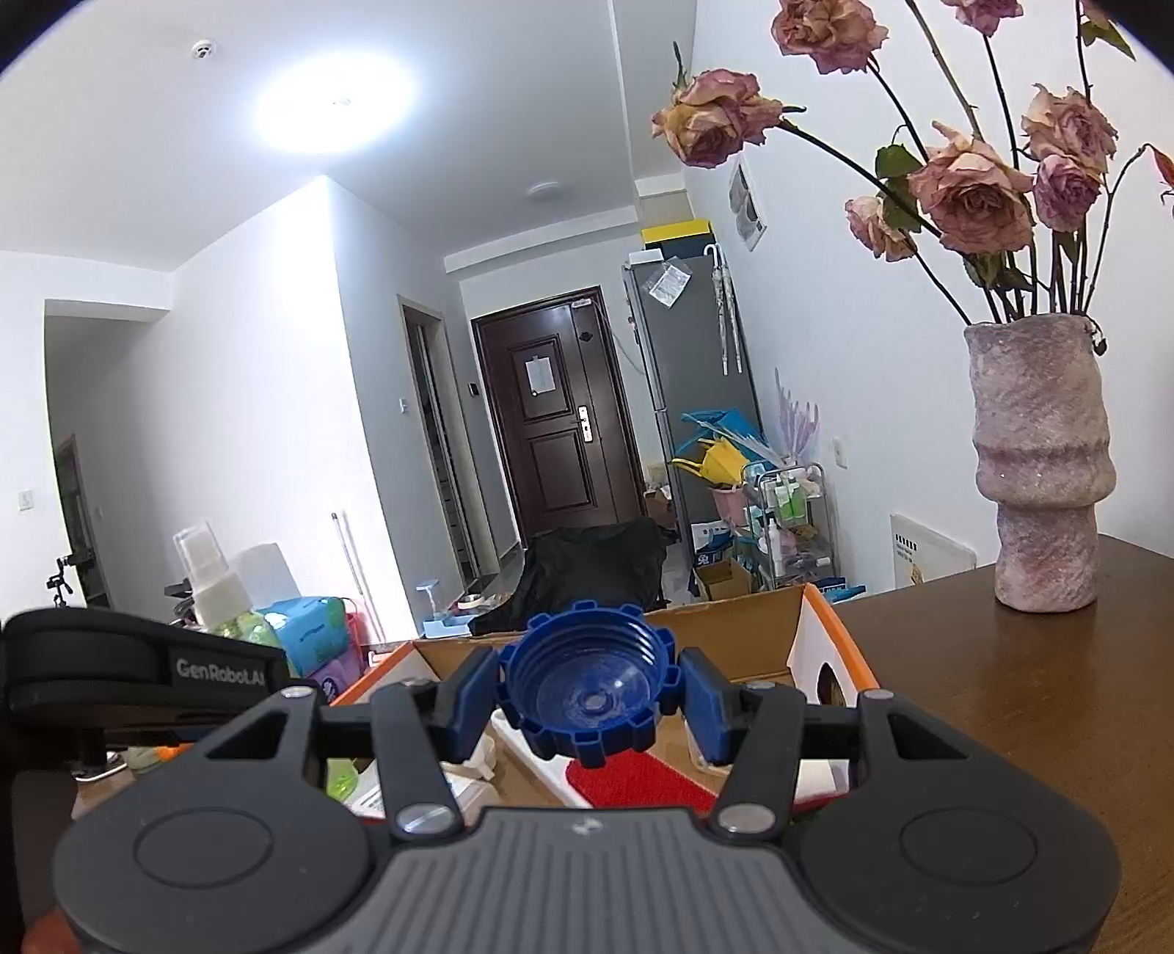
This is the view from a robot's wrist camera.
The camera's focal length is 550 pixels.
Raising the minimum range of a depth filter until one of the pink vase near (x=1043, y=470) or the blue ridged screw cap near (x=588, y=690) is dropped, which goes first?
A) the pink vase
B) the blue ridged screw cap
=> B
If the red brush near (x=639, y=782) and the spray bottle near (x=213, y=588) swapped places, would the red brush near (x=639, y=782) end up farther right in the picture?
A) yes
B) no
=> B
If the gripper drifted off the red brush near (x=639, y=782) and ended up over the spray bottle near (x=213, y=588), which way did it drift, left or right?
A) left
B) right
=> A
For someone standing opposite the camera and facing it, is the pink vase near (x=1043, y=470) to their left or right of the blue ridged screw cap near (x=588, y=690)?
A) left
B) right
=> A
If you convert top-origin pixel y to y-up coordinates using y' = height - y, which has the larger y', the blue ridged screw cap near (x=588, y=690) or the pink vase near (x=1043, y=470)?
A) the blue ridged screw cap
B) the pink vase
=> B
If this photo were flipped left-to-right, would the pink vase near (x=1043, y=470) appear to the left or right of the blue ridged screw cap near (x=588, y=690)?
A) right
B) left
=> B
